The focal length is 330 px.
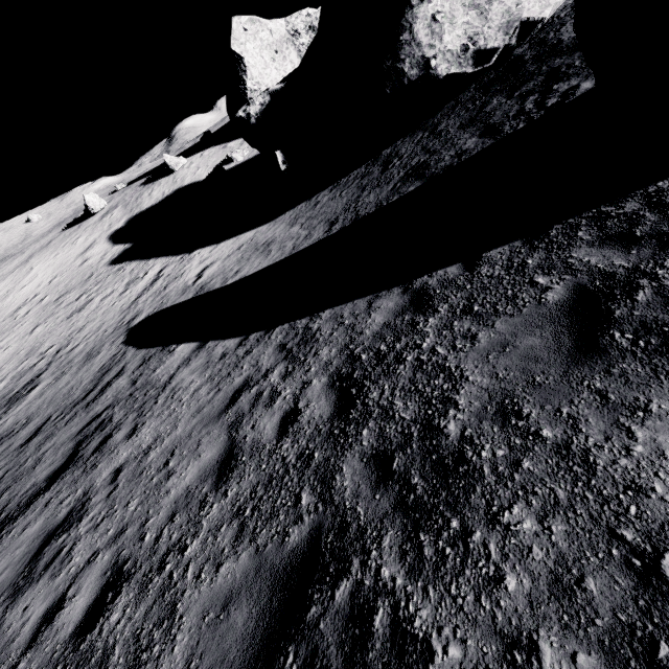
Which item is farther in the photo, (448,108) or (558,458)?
(448,108)

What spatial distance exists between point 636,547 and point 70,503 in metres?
8.70

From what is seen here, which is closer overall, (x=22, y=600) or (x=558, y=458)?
(x=558, y=458)

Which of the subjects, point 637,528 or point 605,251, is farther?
point 605,251

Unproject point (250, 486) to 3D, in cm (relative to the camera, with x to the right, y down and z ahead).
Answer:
(-115, 207, 456)

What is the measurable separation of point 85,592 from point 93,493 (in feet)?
7.66

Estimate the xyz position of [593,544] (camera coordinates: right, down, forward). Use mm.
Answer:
(1725, 1398, 2230)

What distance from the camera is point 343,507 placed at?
3535mm

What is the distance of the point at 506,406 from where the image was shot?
336 cm

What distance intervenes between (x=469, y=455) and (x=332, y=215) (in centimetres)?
1153

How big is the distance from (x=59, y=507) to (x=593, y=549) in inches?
346

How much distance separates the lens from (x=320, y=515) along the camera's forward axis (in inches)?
142

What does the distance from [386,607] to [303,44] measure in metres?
37.6

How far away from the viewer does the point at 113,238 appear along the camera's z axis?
91.6 feet

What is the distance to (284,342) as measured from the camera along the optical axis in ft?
24.3

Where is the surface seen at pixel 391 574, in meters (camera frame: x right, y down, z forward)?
(0.47, 2.00, 2.79)

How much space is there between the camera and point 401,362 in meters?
4.83

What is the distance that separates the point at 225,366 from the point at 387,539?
607 centimetres

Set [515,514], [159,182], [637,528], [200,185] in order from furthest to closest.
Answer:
[159,182], [200,185], [515,514], [637,528]

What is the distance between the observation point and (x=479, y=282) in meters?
5.23

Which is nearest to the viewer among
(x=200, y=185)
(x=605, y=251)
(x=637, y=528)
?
(x=637, y=528)

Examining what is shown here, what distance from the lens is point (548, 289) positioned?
4.28 m

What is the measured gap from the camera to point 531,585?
7.38ft
